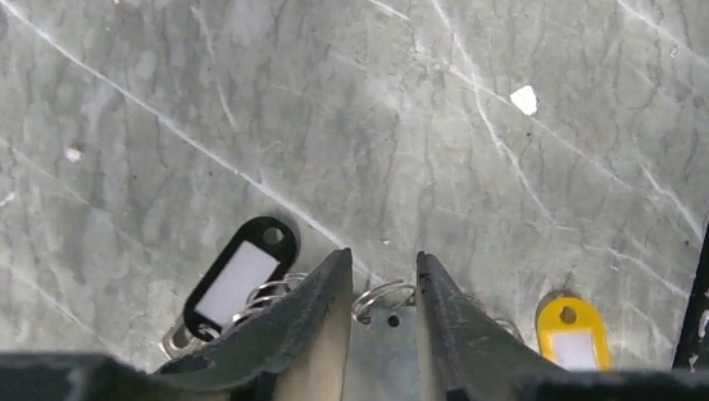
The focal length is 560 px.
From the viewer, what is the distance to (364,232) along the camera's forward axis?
19.4cm

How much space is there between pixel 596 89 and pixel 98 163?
7.00 inches

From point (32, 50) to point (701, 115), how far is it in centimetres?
23.8

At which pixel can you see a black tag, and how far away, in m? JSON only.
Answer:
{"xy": [240, 276], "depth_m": 0.197}

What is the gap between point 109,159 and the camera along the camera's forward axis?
8.05 inches

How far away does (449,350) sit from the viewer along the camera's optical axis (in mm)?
82

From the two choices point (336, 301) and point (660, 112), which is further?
point (660, 112)

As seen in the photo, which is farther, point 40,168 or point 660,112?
point 40,168

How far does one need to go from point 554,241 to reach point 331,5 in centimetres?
11.4

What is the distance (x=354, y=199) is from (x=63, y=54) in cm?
11.6

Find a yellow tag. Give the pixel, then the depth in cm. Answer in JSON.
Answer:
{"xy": [567, 329], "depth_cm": 18.6}

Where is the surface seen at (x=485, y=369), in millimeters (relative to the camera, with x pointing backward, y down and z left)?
(-73, 23, -18)

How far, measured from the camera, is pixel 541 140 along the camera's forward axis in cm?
18.7

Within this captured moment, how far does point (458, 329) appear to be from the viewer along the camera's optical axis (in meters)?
0.091

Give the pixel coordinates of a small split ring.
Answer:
(383, 300)

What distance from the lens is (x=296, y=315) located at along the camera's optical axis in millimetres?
99

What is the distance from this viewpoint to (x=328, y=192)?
0.196m

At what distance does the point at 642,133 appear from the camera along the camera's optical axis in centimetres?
18.3

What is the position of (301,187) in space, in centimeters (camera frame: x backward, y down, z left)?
(-19.7, -0.5, 1.8)

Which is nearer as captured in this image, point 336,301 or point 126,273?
point 336,301
